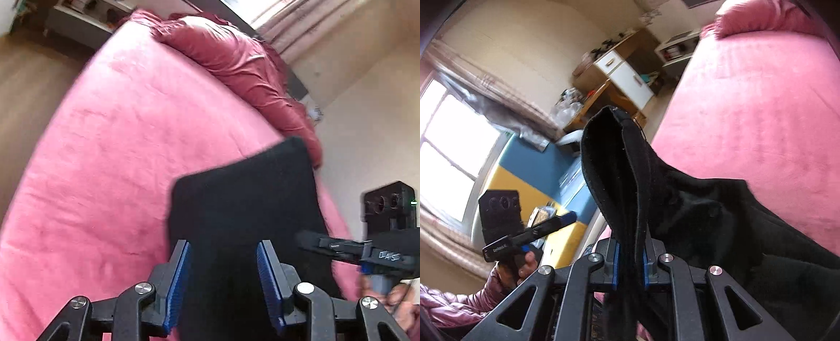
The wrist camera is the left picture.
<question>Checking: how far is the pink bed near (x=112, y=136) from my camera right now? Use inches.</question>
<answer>approx. 14.2 in</answer>
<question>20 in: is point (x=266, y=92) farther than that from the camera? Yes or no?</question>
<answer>yes</answer>
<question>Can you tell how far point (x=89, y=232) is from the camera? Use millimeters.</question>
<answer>approx. 234 mm</answer>
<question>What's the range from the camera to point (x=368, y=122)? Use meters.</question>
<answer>approx. 1.939 m</answer>
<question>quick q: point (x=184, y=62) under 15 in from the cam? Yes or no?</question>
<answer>no</answer>
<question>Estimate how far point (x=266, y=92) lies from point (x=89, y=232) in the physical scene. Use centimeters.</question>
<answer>approx. 124.8 cm</answer>
